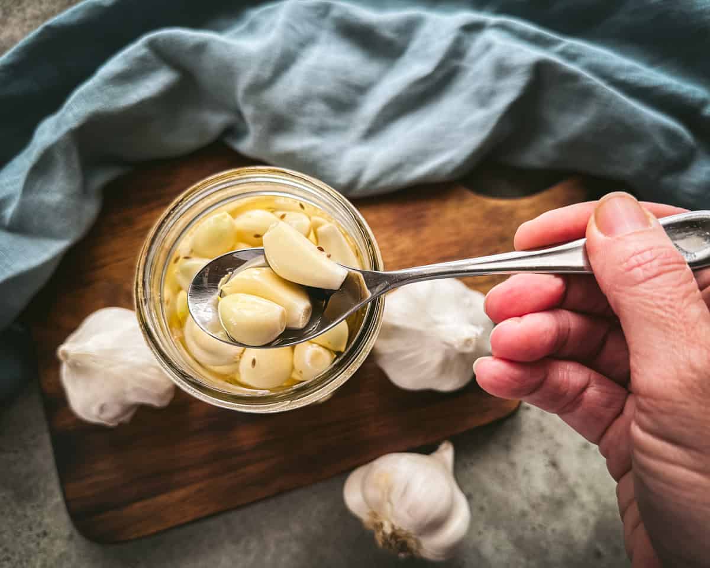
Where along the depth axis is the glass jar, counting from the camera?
253 mm
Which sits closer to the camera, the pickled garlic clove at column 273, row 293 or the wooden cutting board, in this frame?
The pickled garlic clove
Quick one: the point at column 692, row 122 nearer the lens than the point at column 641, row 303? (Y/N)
N
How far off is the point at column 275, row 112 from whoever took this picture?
294 mm
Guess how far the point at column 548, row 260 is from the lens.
238 mm
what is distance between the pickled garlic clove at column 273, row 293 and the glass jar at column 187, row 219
51 mm
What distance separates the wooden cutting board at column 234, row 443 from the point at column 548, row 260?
141 mm
